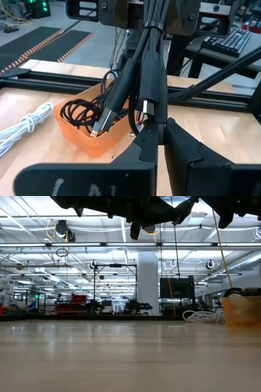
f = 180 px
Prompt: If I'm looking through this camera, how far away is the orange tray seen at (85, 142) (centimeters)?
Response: 32.1 centimeters.

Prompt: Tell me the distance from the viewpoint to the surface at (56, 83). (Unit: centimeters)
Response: 51.7 centimeters.

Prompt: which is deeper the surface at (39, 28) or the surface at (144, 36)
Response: The surface at (39, 28).

